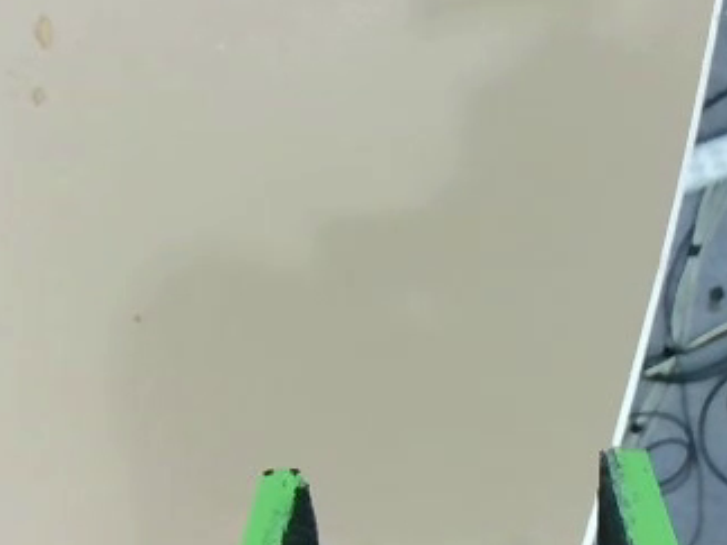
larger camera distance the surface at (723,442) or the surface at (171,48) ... the surface at (723,442)
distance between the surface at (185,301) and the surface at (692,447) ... 117 cm
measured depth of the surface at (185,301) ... 30 cm
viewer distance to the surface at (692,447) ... 126 cm
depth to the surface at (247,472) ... 33 cm
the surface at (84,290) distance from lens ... 30 cm
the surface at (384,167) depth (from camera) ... 28 cm
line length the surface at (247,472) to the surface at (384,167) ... 14 cm
